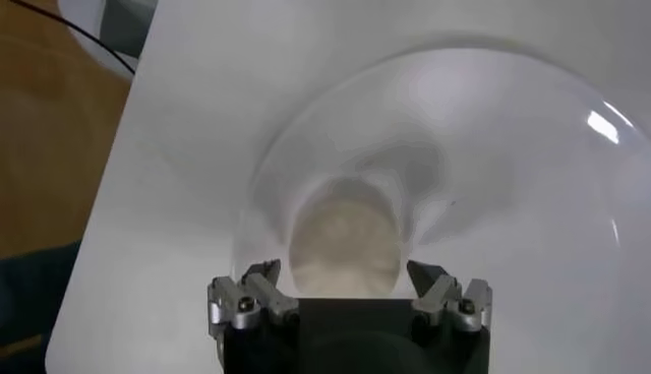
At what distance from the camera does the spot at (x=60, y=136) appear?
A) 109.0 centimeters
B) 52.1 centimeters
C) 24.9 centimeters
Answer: A)
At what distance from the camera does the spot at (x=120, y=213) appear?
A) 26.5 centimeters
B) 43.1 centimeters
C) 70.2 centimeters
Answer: A)
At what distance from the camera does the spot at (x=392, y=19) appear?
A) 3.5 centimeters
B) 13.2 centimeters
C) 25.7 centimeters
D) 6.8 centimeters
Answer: C)
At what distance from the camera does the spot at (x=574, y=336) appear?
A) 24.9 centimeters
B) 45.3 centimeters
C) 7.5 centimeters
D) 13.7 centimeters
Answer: A)
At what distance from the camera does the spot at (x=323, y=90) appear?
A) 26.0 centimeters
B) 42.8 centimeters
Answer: A)
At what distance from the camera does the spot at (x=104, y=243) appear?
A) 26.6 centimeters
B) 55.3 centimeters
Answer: A)
